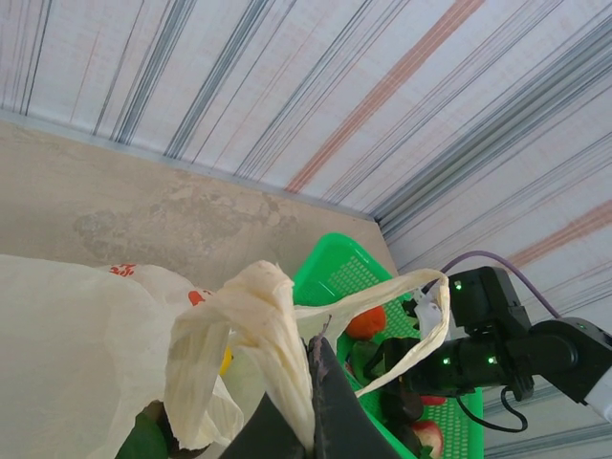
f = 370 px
Is pixel 65,171 more remote from the camera than pixel 505,155?
(A) Yes
(B) No
B

i need the depth for pixel 163,122
(A) 87.0 cm
(B) 59.3 cm
(C) 40.5 cm
B

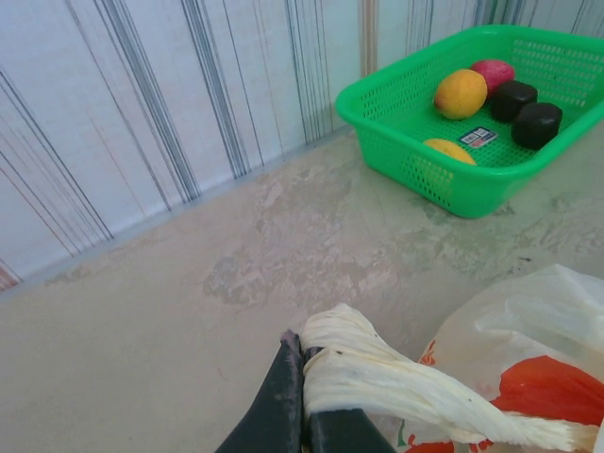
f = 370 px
Is pixel 137,360 more remote from the camera than pixel 391,187?
(A) No
(B) Yes
A

i need the depth for pixel 23,400
(A) 34.2 cm
(B) 63.0 cm
A

